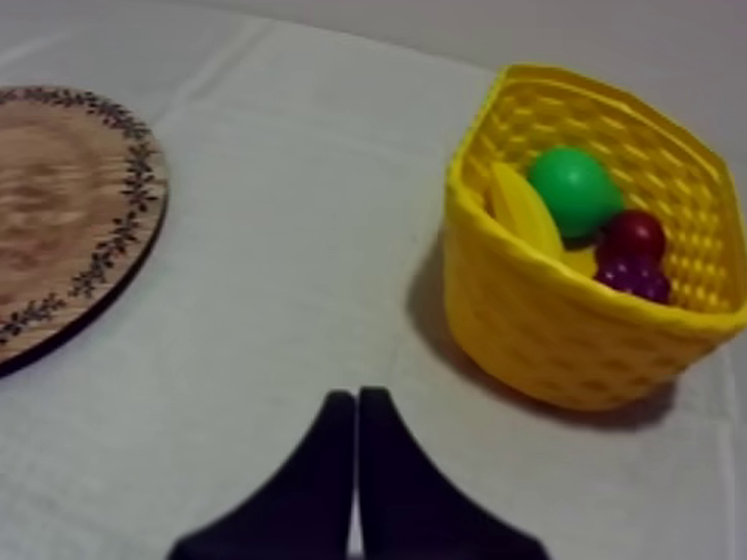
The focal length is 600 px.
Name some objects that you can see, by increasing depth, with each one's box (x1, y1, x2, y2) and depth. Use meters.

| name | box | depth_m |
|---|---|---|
| purple toy grapes | [595, 257, 671, 305] | 0.355 |
| yellow toy banana | [490, 162, 565, 260] | 0.388 |
| green toy fruit | [527, 147, 623, 238] | 0.395 |
| red toy apple | [597, 210, 667, 263] | 0.399 |

